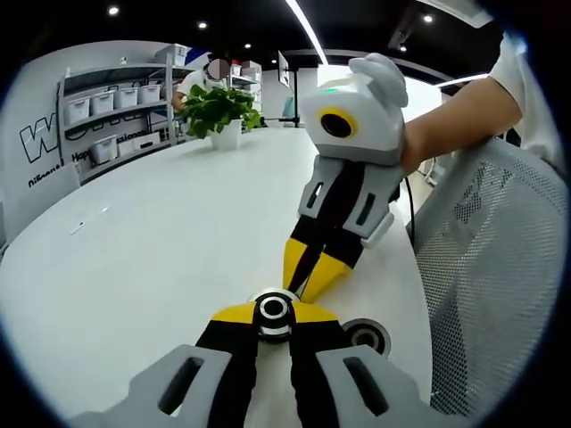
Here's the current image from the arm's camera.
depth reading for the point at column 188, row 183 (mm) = 396
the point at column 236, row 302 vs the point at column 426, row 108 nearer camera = point at column 236, row 302
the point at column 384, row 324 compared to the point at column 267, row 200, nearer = point at column 384, row 324
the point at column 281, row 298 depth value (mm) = 132
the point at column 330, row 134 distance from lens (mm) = 122
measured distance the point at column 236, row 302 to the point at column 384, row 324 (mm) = 128
